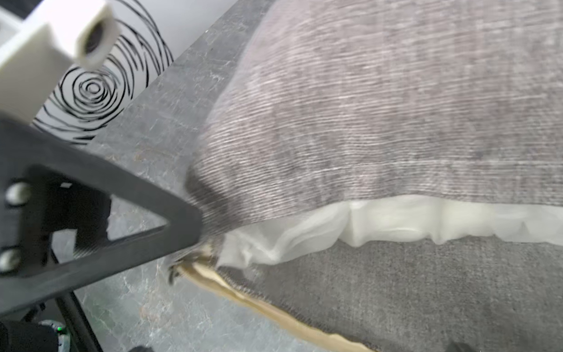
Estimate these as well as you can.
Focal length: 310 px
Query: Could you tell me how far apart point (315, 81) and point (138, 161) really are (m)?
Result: 0.385 m
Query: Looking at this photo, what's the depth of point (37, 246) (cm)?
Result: 11.2 cm
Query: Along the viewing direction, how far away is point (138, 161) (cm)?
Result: 45.7 cm
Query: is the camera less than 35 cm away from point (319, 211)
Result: Yes
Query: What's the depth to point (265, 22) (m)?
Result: 0.175 m
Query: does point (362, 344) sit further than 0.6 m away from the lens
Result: No
